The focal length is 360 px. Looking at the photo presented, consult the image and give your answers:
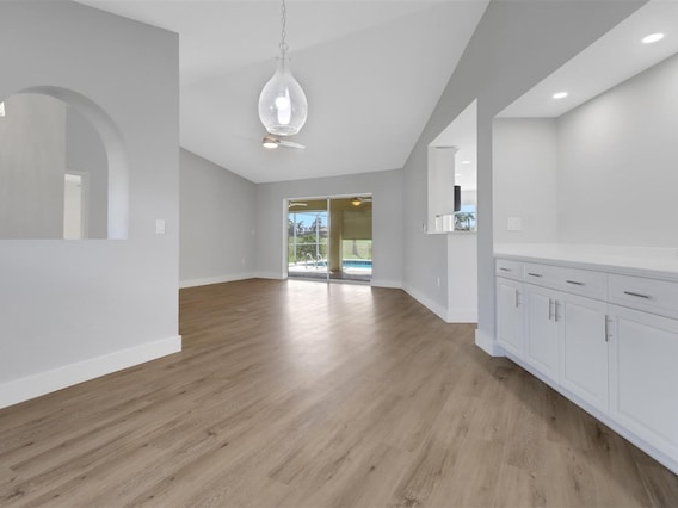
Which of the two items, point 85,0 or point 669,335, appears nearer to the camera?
point 669,335

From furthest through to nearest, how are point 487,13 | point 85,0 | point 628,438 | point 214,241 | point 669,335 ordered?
1. point 214,241
2. point 487,13
3. point 85,0
4. point 628,438
5. point 669,335

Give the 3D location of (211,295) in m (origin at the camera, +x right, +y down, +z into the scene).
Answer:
(-2.35, 0.76, 6.55)

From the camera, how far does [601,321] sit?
186cm

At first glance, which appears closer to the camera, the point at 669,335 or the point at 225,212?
the point at 669,335

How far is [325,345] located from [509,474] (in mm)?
2067

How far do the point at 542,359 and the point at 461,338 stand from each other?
1.30 m

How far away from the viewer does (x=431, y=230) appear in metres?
5.13

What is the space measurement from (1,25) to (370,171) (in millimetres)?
6246

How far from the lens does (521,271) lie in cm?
267

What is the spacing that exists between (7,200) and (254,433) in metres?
4.62

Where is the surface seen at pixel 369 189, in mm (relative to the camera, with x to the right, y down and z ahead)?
(669, -1432, 7829)

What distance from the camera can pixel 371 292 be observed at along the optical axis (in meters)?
6.85

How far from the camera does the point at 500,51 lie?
9.72ft

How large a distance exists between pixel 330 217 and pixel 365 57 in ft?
15.8

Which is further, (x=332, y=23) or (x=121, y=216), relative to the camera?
(x=332, y=23)

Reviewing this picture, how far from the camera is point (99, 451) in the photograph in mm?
1698

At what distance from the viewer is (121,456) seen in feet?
5.44

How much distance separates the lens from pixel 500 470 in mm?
1567

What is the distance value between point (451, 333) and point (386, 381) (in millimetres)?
1561

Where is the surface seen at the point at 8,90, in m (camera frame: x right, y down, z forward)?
(-2.06, -1.02, 2.20)

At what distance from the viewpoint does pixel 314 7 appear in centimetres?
309

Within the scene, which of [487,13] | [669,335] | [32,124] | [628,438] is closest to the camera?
[669,335]
